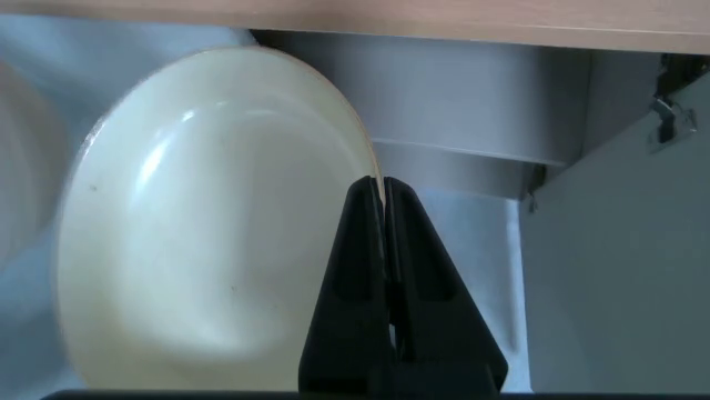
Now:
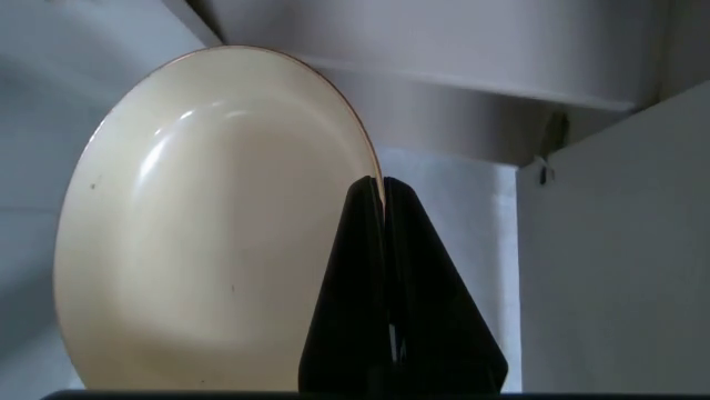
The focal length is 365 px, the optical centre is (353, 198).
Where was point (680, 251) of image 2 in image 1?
[586, 250]
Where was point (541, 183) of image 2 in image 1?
[531, 212]
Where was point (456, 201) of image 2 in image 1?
[474, 228]
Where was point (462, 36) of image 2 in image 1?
[463, 124]
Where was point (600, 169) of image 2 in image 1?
[555, 203]
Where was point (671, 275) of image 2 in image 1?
[584, 264]
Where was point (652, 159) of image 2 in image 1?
[573, 198]
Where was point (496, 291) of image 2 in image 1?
[508, 299]
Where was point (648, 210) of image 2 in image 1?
[574, 228]
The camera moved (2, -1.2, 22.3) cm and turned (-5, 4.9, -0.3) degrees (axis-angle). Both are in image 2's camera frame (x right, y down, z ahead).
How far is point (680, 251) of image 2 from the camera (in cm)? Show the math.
In image 1: (586, 250)
Lens distortion: small
Without the rotation = (586, 250) rotated by (5, -4.9, 0.3) degrees = (542, 217)
Parallax in x = 542 - 680 = -138 px
Pixels from centre = 542 - 353 = 189 px
Depth = (focal length · move right - pixels from centre · move ahead) / parallax = (365 · 2 - 189 · 22.3) / (-138) = (730 - 4214.7) / (-138) = -3484.7 / (-138) = 25.3 cm
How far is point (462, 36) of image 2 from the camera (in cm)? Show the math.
In image 1: (463, 124)
Lens distortion: small
Without the rotation = (463, 124) rotated by (5, -4.9, 0.3) degrees = (432, 93)
Parallax in y = 93 - 36 = 57 px
Pixels from centre = 93 - 198 = -105 px
Depth = (focal length · move down - pixels from centre · move ahead) / parallax = (365 · (-1.2) - (-105) · 22.3) / 57 = (-438 - (-2341.5)) / 57 = 1903.5 / 57 = 33.4 cm
